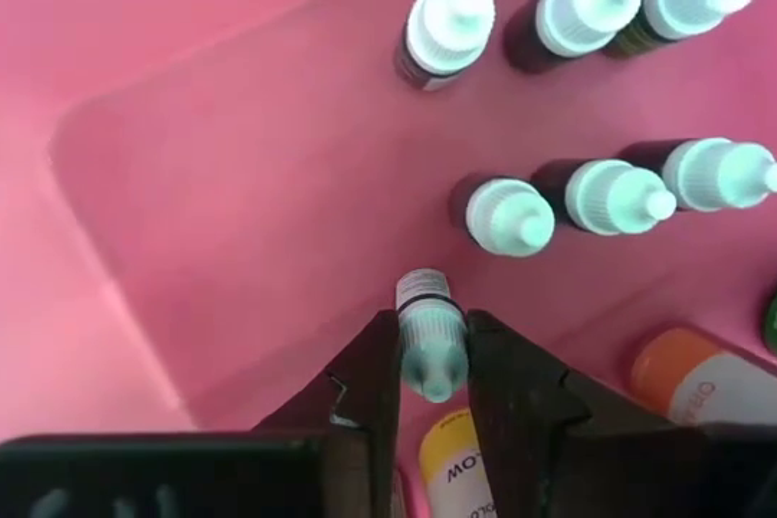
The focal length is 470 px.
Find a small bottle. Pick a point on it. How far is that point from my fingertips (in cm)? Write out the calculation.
Where the fingertips would meet: at (441, 337), depth ~ 10.9 cm
Small bottle: at (723, 173), depth ~ 10.1 cm
Ahead = object depth - fingertip depth = 10.1 - 10.9 = -0.8 cm
Right of the fingertips ~ 6.1 cm
Down from the fingertips ~ -3.7 cm
Total distance = sqrt(ahead**2 + right**2 + down**2) = sqrt((-0.8)**2 + 6.1**2 + (-3.7)**2) = 7.2 cm
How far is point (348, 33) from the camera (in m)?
0.128
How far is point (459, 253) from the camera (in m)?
0.143
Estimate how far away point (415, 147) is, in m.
0.136
